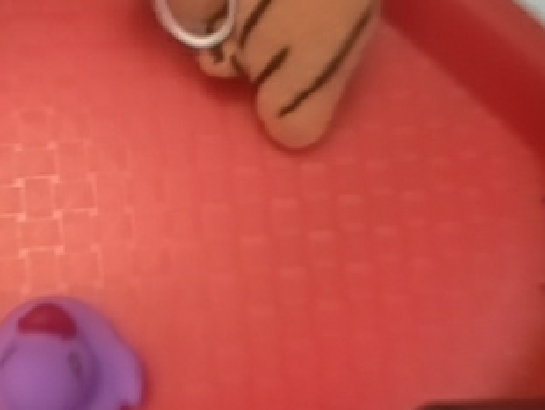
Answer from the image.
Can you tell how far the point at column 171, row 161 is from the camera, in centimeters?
14

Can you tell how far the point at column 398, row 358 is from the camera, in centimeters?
14

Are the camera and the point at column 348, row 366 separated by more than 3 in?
yep

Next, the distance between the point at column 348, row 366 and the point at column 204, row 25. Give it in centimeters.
8

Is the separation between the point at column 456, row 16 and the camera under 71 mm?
nope

